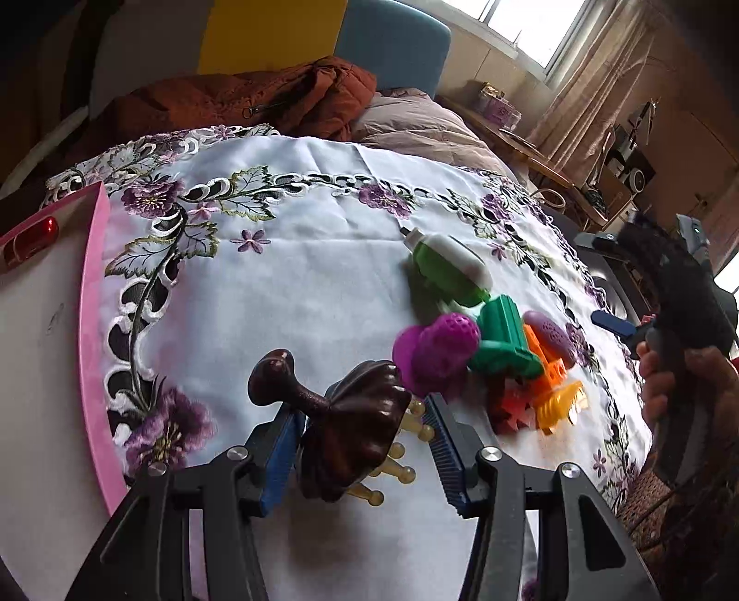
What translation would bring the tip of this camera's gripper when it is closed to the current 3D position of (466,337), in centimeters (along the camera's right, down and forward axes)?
(5.6, -2.7, 1.7)

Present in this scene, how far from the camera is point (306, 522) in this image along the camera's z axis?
0.109m

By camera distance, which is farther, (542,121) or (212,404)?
(542,121)

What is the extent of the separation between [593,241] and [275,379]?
0.797 ft

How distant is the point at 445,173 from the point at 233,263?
34.2cm

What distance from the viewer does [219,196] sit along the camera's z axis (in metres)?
0.202

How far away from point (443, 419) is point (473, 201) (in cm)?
35.4

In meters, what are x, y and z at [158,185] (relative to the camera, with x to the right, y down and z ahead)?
(-0.191, -0.129, 0.191)

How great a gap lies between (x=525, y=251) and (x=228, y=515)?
40.9cm

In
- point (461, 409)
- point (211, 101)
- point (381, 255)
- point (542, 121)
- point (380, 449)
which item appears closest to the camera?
point (380, 449)

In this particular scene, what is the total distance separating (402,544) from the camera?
11.3cm

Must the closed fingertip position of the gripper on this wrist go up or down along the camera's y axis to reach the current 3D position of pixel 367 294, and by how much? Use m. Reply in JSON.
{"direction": "up", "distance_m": 0.054}

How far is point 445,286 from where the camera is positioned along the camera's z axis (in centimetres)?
19.1

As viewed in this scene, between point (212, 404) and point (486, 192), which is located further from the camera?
point (486, 192)

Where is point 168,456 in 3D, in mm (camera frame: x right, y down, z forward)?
(-95, 65, 104)

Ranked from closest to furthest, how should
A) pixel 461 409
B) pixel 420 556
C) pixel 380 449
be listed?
pixel 380 449
pixel 420 556
pixel 461 409

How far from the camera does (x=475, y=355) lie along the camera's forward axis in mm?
174

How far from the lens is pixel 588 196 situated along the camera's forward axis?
1131mm

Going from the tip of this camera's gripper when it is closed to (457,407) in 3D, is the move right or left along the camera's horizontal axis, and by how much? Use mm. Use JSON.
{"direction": "right", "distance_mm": 61}

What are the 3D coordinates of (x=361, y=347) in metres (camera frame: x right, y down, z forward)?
(-0.001, 0.015, 0.172)

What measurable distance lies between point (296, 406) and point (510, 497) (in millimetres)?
74

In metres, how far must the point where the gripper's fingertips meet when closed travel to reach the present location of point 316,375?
0.034

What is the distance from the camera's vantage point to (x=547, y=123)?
3.220 feet

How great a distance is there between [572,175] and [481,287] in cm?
168.9

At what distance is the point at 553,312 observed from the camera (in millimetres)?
277

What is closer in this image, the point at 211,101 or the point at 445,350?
the point at 445,350

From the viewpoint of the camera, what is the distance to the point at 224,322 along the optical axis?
0.149 meters
